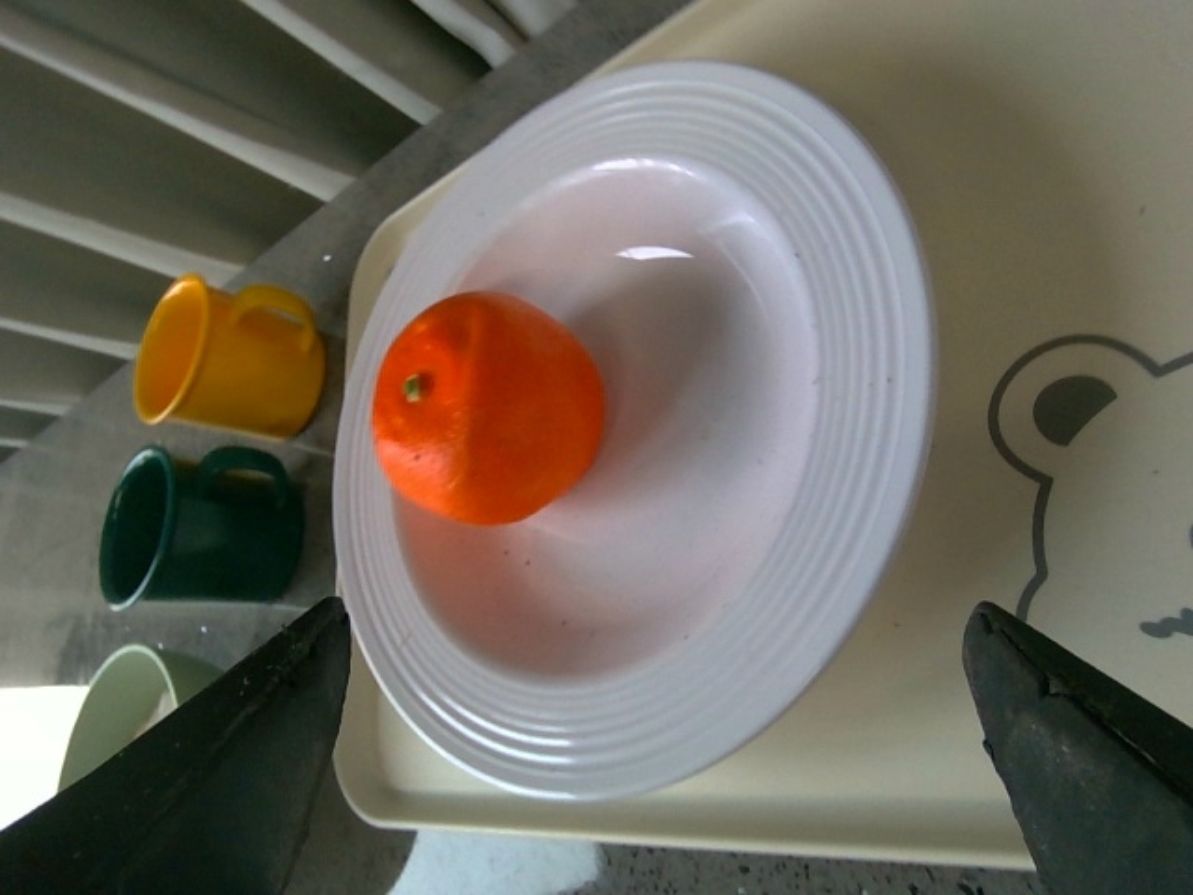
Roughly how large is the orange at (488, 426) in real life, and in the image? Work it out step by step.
Physical span: about 7.0 cm
Edges: (488, 293), (488, 523)
Apparent span = 523 - 293 = 230 px
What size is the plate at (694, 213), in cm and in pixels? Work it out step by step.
Physical span: about 20.7 cm
Edges: (470, 771), (796, 88)
Apparent span = sqrt((796 - 470)^2 + (771 - 88)^2) = 757 px
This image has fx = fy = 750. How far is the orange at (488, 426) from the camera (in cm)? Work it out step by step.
Depth = focal length * physical span / apparent span = 750 * 7.0 / 230 = 22.8 cm
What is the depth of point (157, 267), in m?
0.485
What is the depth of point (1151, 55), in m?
0.173
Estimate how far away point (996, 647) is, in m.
0.093
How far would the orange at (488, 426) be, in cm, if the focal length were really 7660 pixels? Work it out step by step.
Depth = focal length * physical span / apparent span = 7660 * 7.0 / 230 = 233.1 cm
